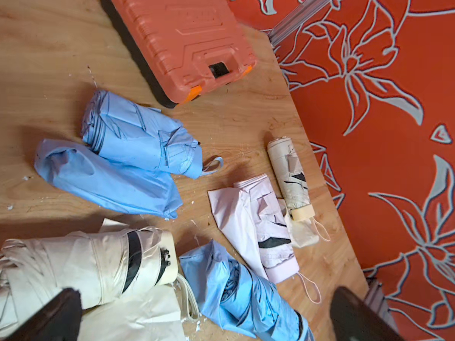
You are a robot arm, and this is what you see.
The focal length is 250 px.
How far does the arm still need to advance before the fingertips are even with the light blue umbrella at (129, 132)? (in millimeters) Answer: 206 millimeters in the pointing direction.
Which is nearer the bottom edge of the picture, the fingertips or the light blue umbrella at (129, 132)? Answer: The fingertips are closer to the bottom edge than the light blue umbrella at (129, 132).
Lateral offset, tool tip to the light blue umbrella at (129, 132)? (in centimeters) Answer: Looks like 8.6 centimeters left.
